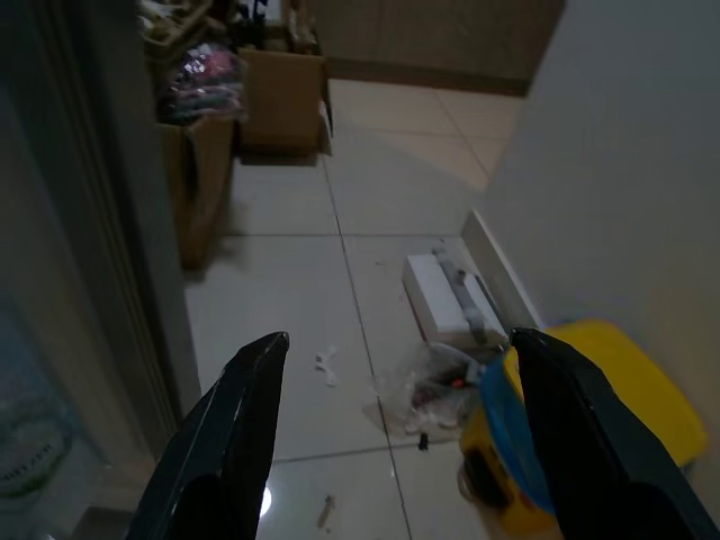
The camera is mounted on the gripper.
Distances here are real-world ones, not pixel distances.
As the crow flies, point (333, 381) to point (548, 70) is 837 millimetres.
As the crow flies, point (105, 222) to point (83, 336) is 113 millimetres.
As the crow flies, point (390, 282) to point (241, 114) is 554 millimetres.
